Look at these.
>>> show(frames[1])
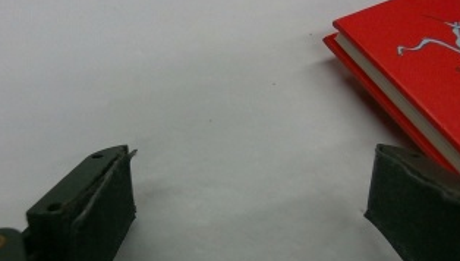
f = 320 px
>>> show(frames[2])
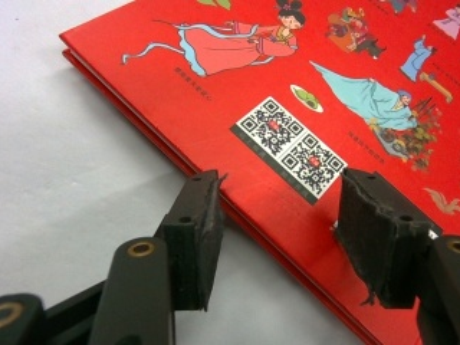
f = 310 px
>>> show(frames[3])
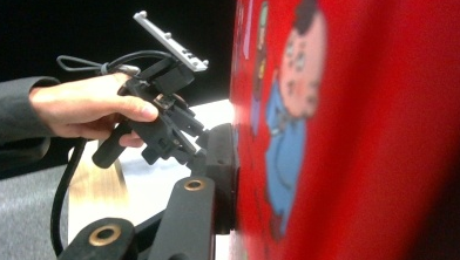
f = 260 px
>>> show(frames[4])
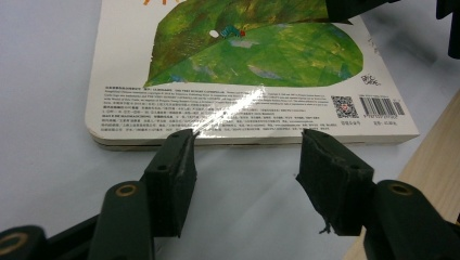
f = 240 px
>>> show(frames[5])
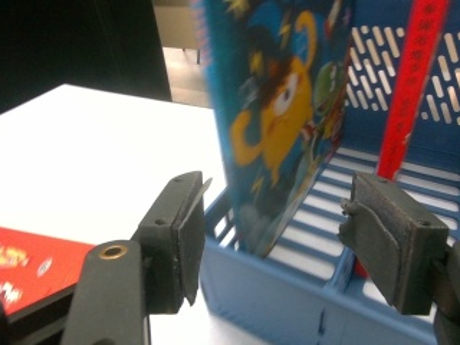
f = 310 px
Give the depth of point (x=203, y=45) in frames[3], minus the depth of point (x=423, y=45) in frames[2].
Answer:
1.011 m
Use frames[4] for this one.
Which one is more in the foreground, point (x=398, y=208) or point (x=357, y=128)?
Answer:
point (x=398, y=208)
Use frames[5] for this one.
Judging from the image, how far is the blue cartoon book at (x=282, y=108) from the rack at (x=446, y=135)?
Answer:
roughly 0.209 m
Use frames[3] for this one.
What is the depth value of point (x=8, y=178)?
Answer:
roughly 1.325 m
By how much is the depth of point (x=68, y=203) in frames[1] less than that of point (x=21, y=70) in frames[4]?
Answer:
0.046 m
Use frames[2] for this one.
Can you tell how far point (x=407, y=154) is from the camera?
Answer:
roughly 0.122 m
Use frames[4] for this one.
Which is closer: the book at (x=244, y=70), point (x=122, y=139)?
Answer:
point (x=122, y=139)
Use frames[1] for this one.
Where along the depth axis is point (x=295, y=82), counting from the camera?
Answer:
roughly 0.137 m
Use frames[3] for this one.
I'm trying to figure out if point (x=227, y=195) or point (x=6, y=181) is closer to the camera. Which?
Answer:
point (x=227, y=195)
